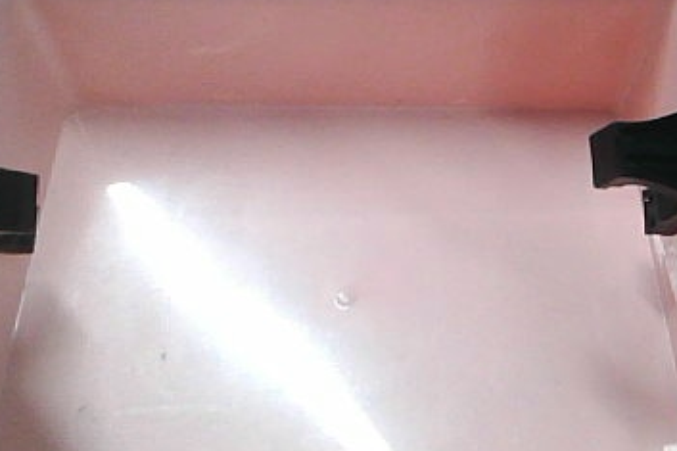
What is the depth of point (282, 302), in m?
0.440
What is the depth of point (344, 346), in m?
0.428
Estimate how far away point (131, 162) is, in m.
0.483
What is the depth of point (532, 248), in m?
0.461
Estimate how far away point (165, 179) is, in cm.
47.8
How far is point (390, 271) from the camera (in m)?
0.452
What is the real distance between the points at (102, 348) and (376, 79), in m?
0.185
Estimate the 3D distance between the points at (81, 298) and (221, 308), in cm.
6.6
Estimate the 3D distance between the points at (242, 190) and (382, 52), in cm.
9.9
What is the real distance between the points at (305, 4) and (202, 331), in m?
0.158
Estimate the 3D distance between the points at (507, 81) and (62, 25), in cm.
22.4
